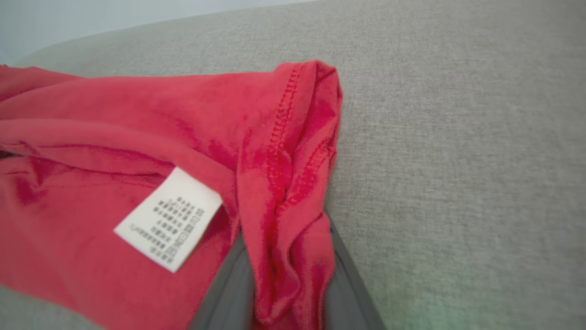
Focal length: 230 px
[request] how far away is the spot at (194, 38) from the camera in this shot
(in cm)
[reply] 21.3 centimeters
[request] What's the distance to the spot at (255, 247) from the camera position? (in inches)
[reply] 2.7 inches
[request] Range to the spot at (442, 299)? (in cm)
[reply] 7.4 centimeters
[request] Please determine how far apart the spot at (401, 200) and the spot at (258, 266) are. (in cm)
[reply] 6.4 centimeters
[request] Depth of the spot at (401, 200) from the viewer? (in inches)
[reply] 3.7 inches
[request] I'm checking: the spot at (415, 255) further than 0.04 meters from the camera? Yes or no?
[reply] yes
